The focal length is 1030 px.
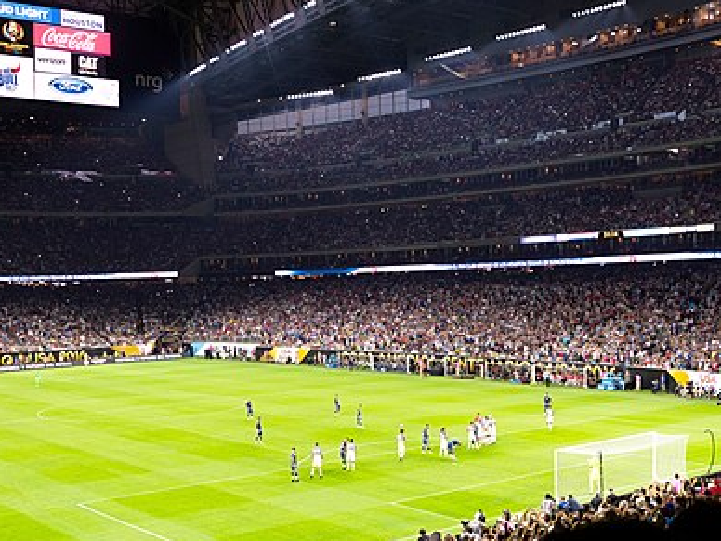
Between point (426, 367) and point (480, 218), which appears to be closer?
point (426, 367)

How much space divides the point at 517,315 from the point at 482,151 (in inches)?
617

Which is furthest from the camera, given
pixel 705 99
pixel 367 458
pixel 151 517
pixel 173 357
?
pixel 173 357

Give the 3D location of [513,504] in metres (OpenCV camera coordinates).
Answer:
(4.35, 6.63, 28.83)

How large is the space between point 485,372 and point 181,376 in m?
18.9

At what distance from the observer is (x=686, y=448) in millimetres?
35879

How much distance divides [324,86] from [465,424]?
33.7m

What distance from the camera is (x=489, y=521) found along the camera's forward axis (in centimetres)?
2687

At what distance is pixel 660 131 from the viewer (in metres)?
67.6

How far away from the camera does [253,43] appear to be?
59.2 m

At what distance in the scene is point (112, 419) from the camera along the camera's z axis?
45.7 meters

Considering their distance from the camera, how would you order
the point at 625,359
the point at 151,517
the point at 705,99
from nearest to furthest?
1. the point at 151,517
2. the point at 625,359
3. the point at 705,99

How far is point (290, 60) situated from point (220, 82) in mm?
10108

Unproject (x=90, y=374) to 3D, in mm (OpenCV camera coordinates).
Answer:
(-17343, 6716, 66366)

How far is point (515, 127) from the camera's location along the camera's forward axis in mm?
80620

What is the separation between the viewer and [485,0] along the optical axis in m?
49.8

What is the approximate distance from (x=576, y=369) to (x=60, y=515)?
34.2 m

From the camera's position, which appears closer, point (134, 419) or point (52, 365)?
point (134, 419)

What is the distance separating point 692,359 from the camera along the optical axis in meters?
53.3

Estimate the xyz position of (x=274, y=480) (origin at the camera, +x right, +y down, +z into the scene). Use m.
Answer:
(-2.76, 6.72, 32.73)

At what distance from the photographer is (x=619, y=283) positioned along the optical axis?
224 ft

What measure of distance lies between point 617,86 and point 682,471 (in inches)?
1923

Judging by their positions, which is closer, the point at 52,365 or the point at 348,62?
the point at 348,62
